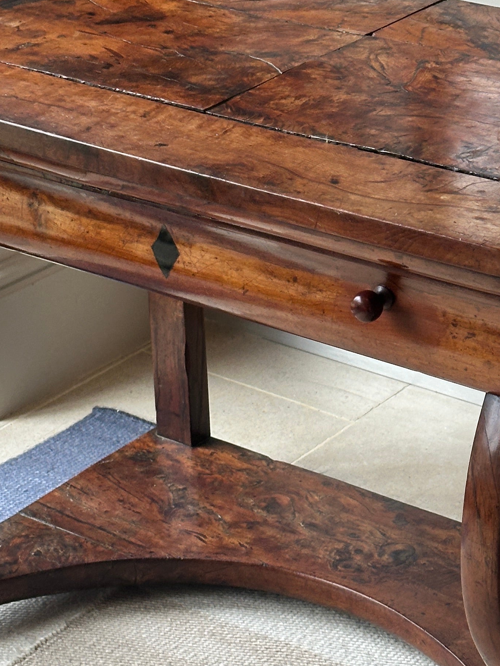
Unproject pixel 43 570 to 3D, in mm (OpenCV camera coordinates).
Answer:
(-278, 319, 2156)

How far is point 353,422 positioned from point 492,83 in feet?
3.65

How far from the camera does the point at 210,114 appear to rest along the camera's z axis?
5.12ft

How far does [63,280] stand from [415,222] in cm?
150

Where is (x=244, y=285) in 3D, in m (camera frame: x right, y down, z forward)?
(-0.01, -0.05, 1.55)

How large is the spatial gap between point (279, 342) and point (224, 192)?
4.91 feet

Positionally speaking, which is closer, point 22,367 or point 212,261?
point 212,261

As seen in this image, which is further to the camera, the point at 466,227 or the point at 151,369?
the point at 151,369

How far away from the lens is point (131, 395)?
2.78m

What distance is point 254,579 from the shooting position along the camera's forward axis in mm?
2142

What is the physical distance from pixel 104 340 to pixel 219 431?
0.38 meters

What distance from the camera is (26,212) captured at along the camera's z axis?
1.69 metres

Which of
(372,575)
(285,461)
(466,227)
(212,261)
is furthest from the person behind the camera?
(285,461)

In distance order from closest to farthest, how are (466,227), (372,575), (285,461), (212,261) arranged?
(466,227)
(212,261)
(372,575)
(285,461)

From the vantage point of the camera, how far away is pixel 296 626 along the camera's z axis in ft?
7.12

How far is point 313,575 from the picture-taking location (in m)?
2.08

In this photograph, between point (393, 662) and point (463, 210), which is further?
point (393, 662)

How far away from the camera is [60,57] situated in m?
1.73

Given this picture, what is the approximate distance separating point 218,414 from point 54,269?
1.26ft

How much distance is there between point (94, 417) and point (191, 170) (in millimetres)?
1312

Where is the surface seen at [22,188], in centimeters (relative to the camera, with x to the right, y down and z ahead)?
(-24, -15, 168)

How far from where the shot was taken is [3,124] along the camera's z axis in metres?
1.57

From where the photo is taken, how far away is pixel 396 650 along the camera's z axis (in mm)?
2121
